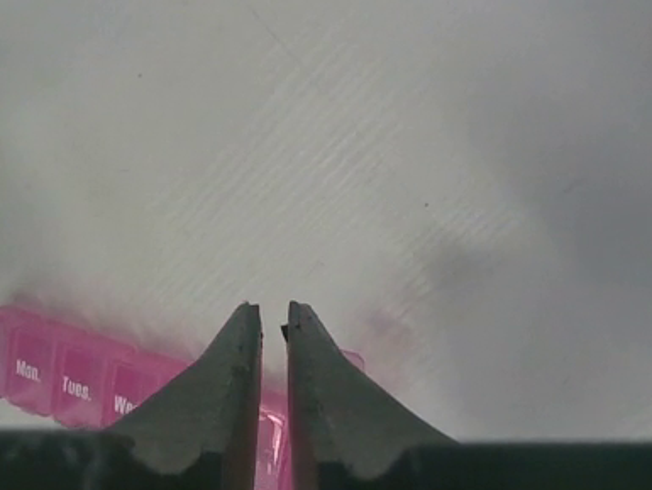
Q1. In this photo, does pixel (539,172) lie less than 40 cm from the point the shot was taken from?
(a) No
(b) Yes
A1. b

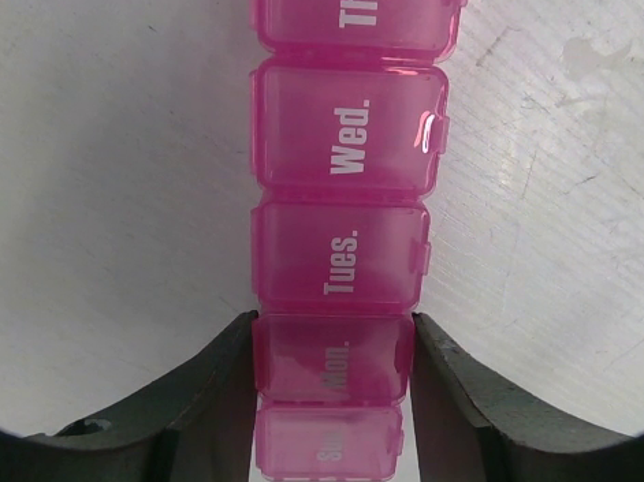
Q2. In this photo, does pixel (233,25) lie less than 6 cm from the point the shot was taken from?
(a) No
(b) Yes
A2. a

